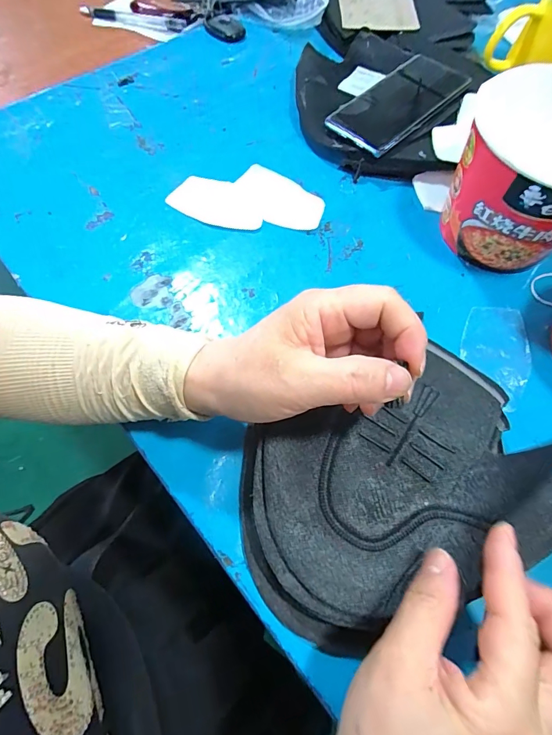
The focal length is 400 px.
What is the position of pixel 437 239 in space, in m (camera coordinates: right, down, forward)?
(0.151, -0.119, 0.369)

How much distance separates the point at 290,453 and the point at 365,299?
11.0 cm

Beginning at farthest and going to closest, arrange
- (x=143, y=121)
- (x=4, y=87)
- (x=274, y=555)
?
(x=4, y=87) > (x=143, y=121) > (x=274, y=555)

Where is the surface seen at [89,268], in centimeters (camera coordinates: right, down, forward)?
(-16.5, -8.8, 35.1)

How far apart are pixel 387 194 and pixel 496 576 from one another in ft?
1.128

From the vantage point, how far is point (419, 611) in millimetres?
189

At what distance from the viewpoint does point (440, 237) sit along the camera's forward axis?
0.370 m

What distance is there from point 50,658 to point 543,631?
219 mm

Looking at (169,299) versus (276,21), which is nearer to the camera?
(169,299)

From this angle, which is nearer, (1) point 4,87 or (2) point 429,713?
(2) point 429,713

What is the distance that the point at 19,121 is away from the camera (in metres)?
0.425

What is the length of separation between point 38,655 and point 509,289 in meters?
0.402

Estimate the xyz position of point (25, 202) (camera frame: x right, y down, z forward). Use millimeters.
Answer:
(-241, -158, 381)

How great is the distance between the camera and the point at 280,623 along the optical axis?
242 millimetres

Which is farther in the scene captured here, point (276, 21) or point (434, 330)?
point (276, 21)

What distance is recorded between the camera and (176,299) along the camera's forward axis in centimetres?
34.3

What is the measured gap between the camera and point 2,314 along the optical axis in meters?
0.269

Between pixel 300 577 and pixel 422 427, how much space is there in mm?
120

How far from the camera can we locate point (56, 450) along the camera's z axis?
99.4 cm

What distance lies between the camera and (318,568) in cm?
22.8

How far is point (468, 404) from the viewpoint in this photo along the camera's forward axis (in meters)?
0.266

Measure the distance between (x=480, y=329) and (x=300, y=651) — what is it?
271 mm

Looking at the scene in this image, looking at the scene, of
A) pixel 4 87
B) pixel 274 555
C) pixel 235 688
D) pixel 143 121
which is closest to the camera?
pixel 274 555
